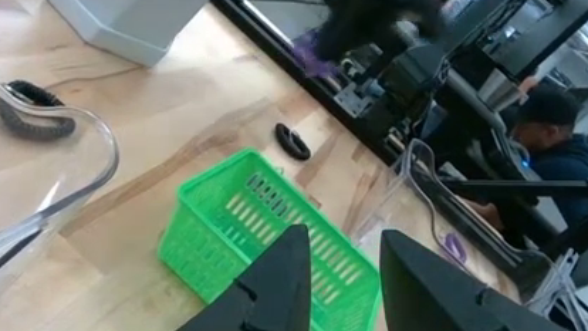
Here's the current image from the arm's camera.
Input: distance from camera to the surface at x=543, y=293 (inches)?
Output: I'd say 26.6 inches.
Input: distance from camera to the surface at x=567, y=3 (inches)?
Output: I'd say 39.5 inches.
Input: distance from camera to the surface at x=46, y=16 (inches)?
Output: I'd say 15.6 inches.
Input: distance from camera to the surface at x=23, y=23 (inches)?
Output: I'd say 14.5 inches.
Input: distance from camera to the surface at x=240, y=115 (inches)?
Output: I'd say 20.6 inches.
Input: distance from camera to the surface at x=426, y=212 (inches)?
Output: I'd say 29.2 inches.
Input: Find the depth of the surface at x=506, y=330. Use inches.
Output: The camera is 2.4 inches from the surface at x=506, y=330.
